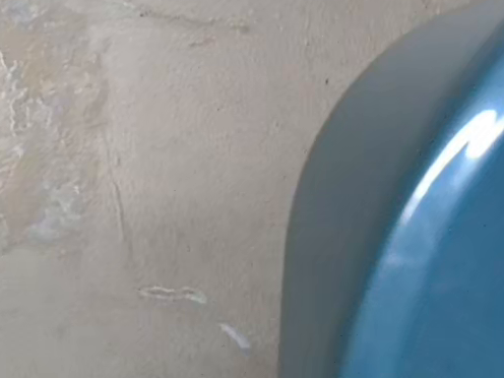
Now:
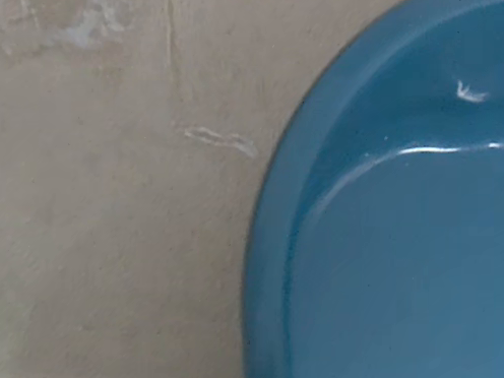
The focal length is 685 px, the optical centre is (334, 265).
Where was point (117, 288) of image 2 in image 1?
out of view
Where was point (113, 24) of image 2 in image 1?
[71, 215]
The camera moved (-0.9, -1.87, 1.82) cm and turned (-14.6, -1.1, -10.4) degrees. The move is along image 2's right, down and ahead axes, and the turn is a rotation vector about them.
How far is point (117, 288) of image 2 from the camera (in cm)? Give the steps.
Same point in image 1: out of view, so can't triangulate
Depth by eye: about 15.4 cm
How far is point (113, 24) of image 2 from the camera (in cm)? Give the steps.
Same point in image 1: (71, 215)
Lens distortion: small, but non-square pixels can throw off triangulation
Depth by eye: about 15.4 cm
